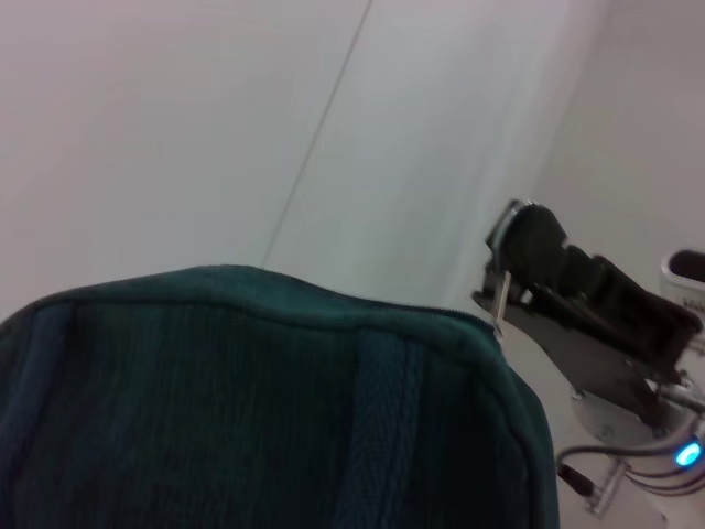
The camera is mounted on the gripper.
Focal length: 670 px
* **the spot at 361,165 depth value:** 78.0 centimeters
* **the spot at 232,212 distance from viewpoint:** 60.4 centimeters
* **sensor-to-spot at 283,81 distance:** 59.4 centimeters
